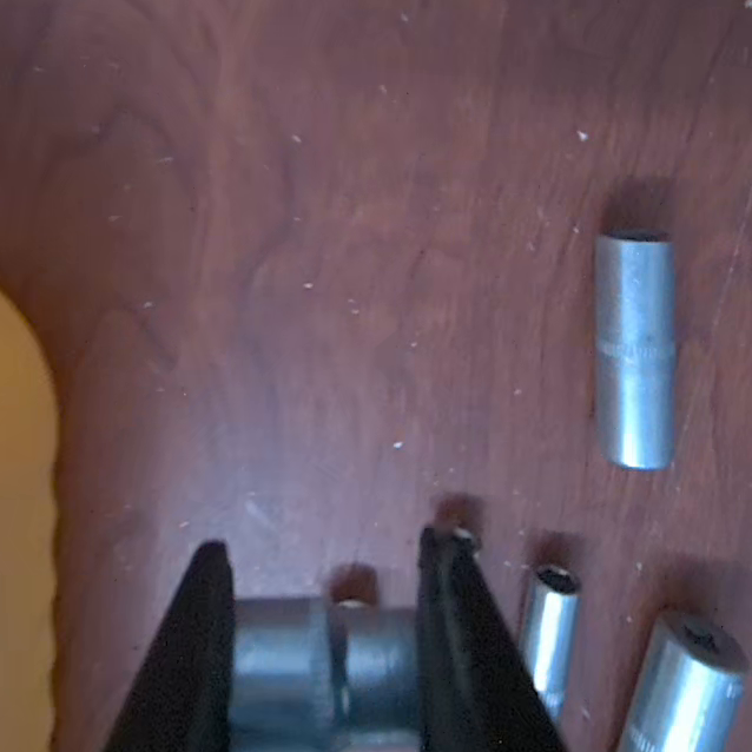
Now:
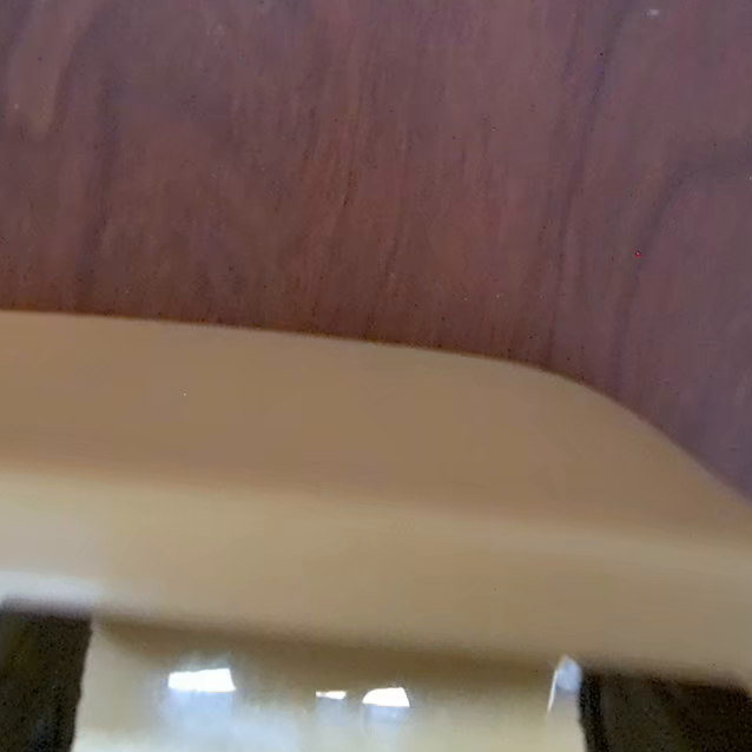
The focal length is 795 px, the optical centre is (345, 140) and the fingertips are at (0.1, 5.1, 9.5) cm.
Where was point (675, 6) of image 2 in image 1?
[49, 66]
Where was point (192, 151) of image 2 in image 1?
out of view
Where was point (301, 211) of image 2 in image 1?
out of view
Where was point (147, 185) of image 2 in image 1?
out of view
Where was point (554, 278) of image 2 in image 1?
out of view
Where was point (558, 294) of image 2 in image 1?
out of view
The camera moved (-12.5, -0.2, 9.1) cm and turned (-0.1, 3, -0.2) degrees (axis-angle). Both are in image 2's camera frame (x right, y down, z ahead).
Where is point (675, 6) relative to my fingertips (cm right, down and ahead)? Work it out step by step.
In image 1: (49, 66)
Lens distortion: small
With the camera's turn undone = (49, 66) rotated by (0.1, -3, 0.2) degrees = (1, 62)
Disparity in x = 1 − 675 = -674 px
Pixels from centre = 1 − 345 = -344 px
Depth = (focal length × move right − pixels from centre × move ahead) ÷ disparity = (795 × (-12.5) − (-344) × 9.1) ÷ (-674) = (-9937.5 − (-3130.4)) ÷ (-674) = -6807.1 ÷ (-674) = 10.1 cm
Right of the camera = (x − centre x) × depth ÷ focal length = (675 − 345) × 10.1 ÷ 795 = 4.2 cm
Down from the camera = (y − centre y) × depth ÷ focal length = (6 − 140) × 10.1 ÷ 795 = -1.7 cm
Offset = (right, down, depth) − fingertips = (4.2, -1.7, 10.1) − (0.1, 5.1, 9.5) = (4.1, -6.8, 0.6) cm
Would the fingertips close on that exact spot? no
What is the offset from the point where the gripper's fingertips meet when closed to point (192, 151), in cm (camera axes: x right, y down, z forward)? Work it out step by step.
In image 1: out of view, so can't triangulate
Depth by eye ≈ 10.0 cm
Right of the camera = (x − centre x) × depth ÷ focal length = (192 − 345) × 10.0 ÷ 795 = -1.9 cm
Down from the camera = (y − centre y) × depth ÷ focal length = (151 − 140) × 10.0 ÷ 795 = 0.1 cm
Offset = (right, down, depth) − fingertips = (-1.9, 0.1, 10.0) − (0.1, 5.1, 9.5) = (-2.0, -5.0, 0.5) cm
Would the fingertips close on that exact spot? no
